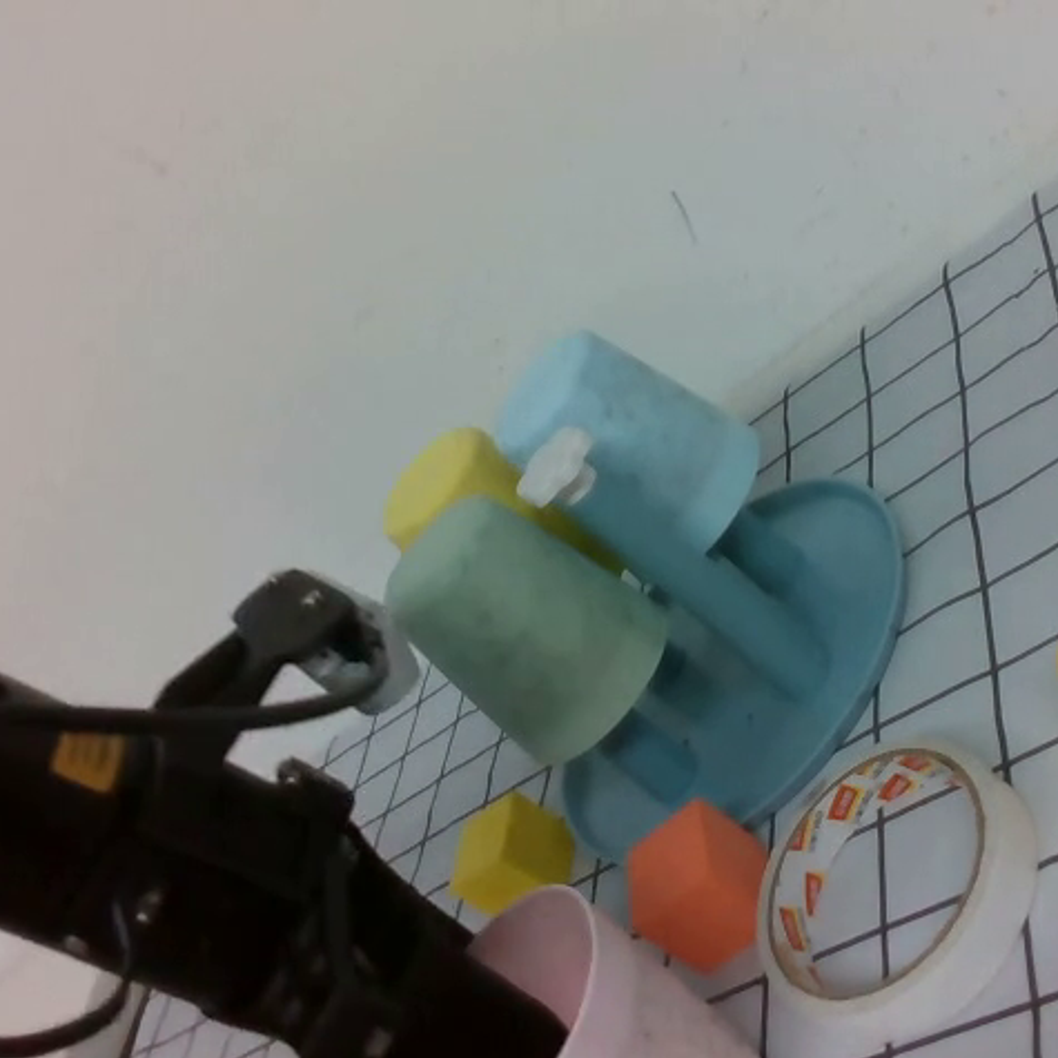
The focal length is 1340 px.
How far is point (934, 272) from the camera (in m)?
0.643
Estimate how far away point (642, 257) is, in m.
0.655
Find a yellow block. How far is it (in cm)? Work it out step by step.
Position in the image: (513, 851)
Edge pixels: (453, 874), (565, 825)
Span in pixels = √((565 − 453)² + (874 − 825)²) = 122 px
Actual span ≈ 5.1 cm
Depth = focal length × actual span / span in pixels = 1340 × 5.1 / 122 = 56.0 cm
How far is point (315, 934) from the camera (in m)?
0.354
